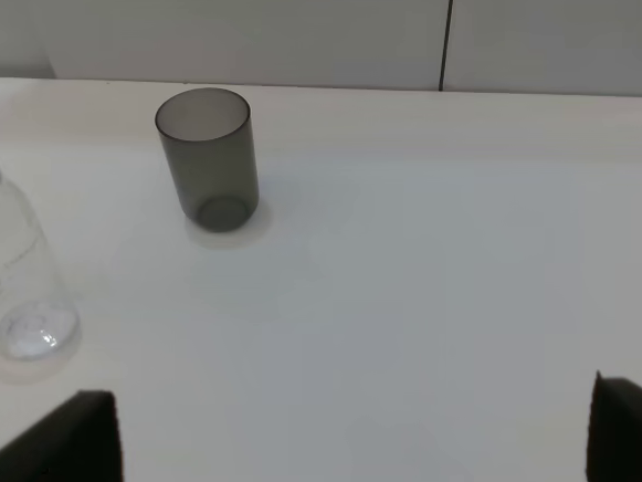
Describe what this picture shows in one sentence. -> A see-through dark grey cup and a clear container, partly cut off at the left edge, stand on a white surface, with dark gripper fingers in the bottom corners.
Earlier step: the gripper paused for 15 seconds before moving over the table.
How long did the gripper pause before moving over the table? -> It paused for 15 seconds.
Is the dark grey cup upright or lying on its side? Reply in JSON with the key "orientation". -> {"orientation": "upright"}
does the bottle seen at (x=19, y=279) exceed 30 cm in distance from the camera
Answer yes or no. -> yes
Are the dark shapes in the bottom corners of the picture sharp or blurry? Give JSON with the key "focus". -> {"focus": "blurry"}
